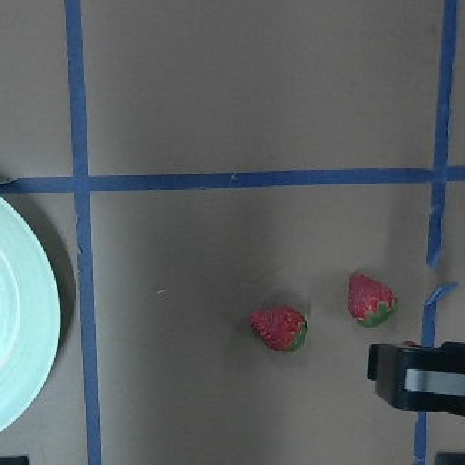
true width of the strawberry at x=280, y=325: 3.5 cm
